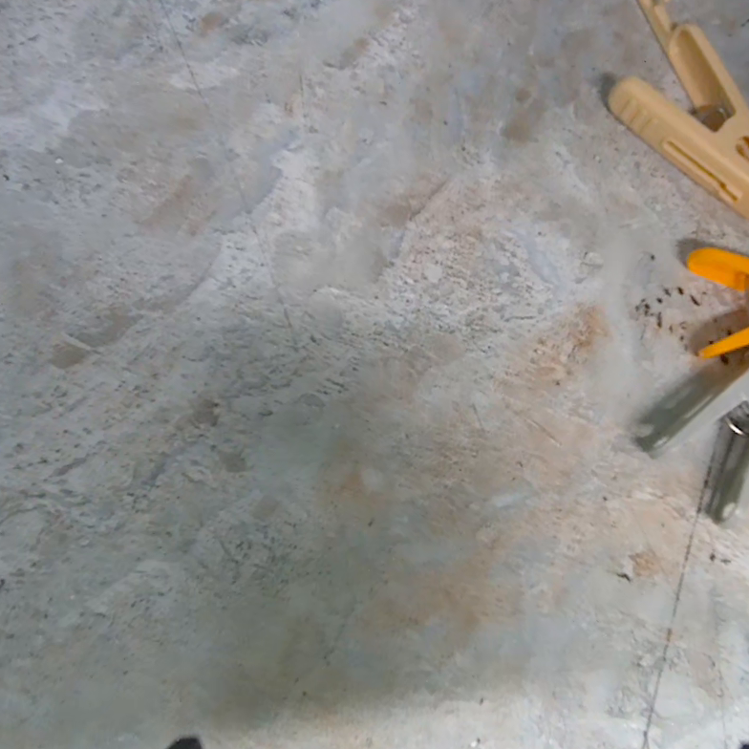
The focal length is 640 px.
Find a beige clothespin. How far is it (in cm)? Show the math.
Location: (713, 139)
Edge pixels: (637, 134), (732, 78)
Span in the image = √((732 − 637)² + (134 − 78)²) = 110 px
Real span ≈ 3.1 cm
Distance = focal length × real span / span in the image = 640 × 3.1 / 110 = 18.0 cm
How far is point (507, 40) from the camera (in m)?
0.189
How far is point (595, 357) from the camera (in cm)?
18.0
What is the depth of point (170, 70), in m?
0.169
